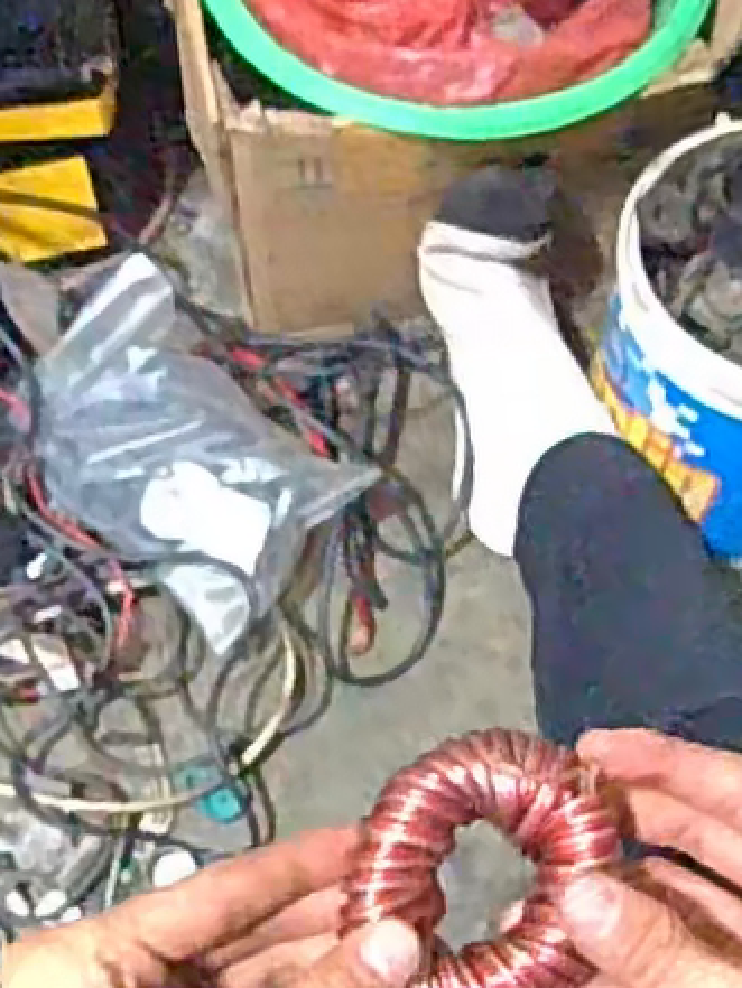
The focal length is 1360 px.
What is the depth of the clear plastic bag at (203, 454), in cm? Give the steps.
Endpoints: (46, 350), (289, 579)
True size: about 19.0 cm
Apparent size = sqrt((289 - 46)^2 + (579 - 350)^2) = 334 px
Distance from the camera = focal length * true size / apparent size = 1360 * 19.0 / 334 = 77.4 cm
